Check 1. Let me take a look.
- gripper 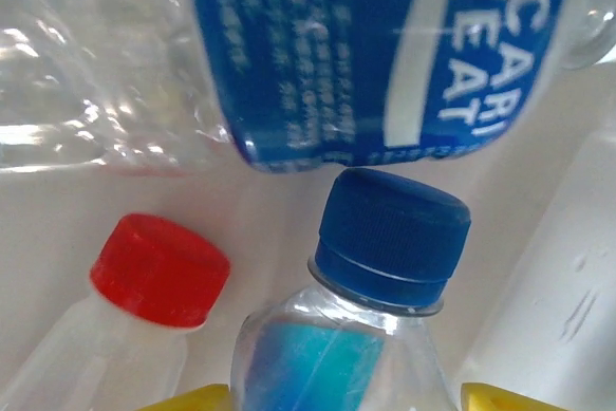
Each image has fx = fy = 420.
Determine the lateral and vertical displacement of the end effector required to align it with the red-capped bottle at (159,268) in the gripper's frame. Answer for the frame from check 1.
Left by 0.043m, up by 0.028m.

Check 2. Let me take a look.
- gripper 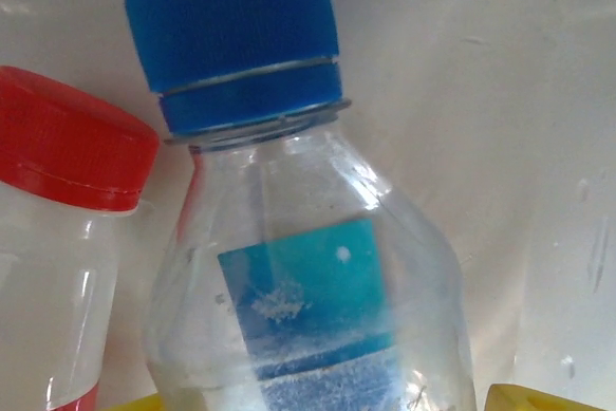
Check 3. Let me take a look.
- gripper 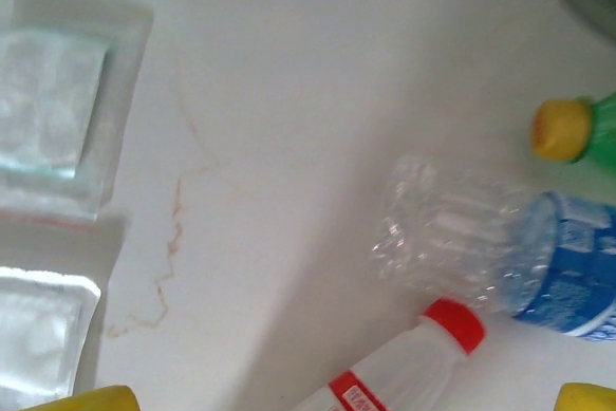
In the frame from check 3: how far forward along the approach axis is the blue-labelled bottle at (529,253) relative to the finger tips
About 0.090m.

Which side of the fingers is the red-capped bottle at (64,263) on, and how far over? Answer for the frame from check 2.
Left by 0.053m.

